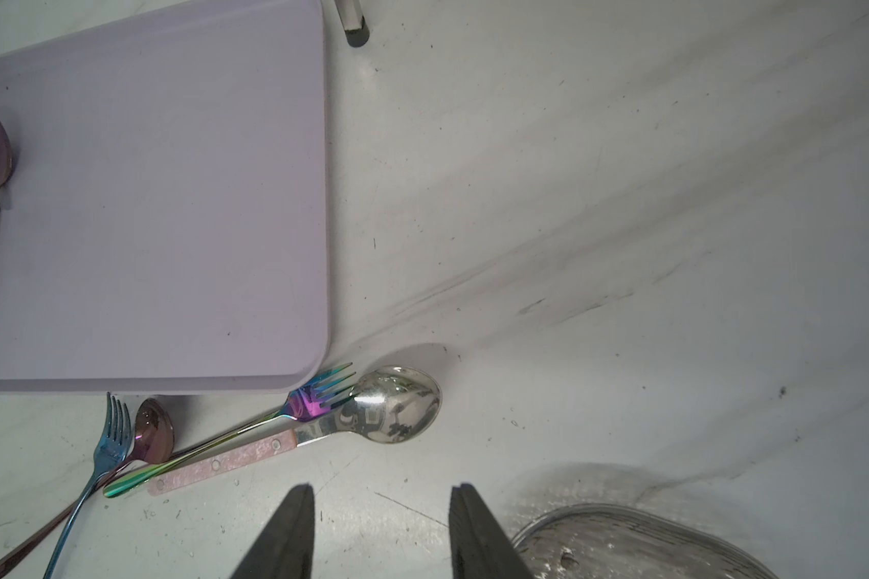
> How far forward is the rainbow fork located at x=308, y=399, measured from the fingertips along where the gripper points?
10.7 centimeters
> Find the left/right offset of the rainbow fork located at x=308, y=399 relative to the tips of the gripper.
5.0 centimeters to the left
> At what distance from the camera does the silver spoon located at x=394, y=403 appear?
18.6 centimeters
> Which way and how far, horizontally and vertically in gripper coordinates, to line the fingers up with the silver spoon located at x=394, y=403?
0.4 centimeters to the right, 3.9 centimeters down
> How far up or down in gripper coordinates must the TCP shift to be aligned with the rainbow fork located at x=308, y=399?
5.8 centimeters down
